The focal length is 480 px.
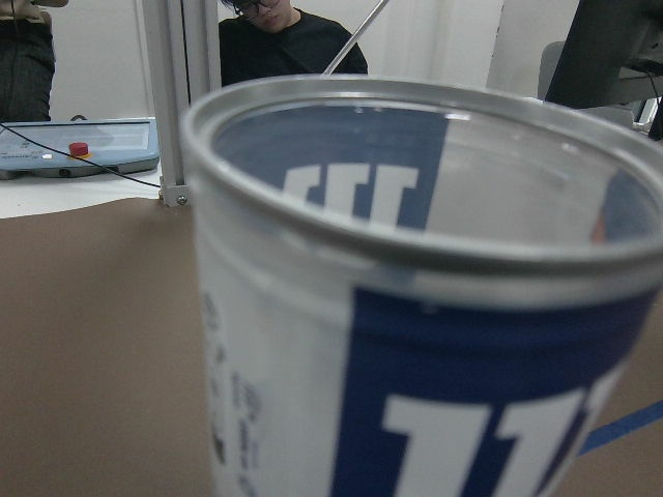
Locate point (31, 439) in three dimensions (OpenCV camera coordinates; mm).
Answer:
(-166, 105, 264)

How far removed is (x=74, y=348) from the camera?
0.326 meters

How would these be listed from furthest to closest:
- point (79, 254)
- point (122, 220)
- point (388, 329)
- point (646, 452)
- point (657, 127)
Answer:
1. point (657, 127)
2. point (122, 220)
3. point (79, 254)
4. point (646, 452)
5. point (388, 329)

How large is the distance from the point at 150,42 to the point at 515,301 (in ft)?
1.387

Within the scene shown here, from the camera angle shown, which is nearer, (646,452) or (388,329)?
(388,329)

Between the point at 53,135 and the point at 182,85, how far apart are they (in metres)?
0.594

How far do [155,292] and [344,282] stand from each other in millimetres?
323

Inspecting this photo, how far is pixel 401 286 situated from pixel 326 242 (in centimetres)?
1.7

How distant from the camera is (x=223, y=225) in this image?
105 millimetres

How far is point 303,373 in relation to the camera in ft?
0.325

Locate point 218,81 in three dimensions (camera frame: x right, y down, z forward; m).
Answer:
(-0.108, -0.161, 0.458)

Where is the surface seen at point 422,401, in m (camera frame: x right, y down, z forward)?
(0.019, 0.031, 0.100)

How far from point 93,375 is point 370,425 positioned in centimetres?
26.6

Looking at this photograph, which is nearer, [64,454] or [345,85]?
[345,85]

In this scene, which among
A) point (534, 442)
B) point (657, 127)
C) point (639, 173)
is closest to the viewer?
point (534, 442)

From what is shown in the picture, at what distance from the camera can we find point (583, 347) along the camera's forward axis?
0.383 feet

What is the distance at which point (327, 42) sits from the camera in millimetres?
1542

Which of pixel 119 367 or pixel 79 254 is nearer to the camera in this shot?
pixel 119 367

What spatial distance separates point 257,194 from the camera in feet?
0.330

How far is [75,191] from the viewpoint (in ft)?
2.473

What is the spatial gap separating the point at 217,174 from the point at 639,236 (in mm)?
119

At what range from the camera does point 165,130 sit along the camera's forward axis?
0.462 meters

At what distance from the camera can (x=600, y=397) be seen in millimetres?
138
